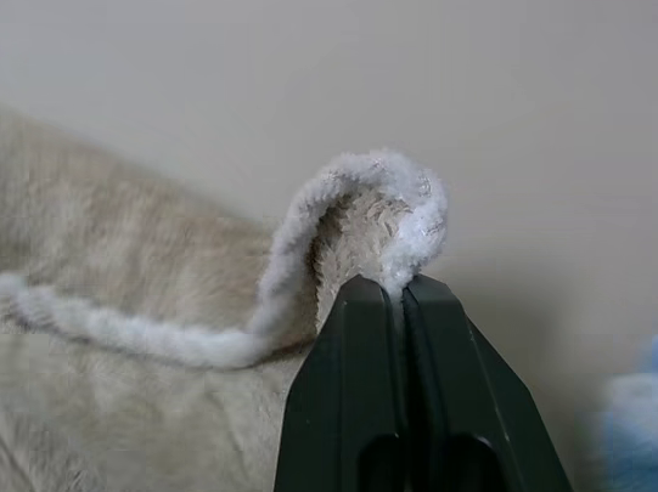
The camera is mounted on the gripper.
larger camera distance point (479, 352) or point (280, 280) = Point (280, 280).
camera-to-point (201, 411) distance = 10.8 centimeters.
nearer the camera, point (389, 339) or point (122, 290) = Point (389, 339).
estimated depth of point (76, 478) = 10.6 centimeters.
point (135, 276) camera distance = 12.4 centimeters.
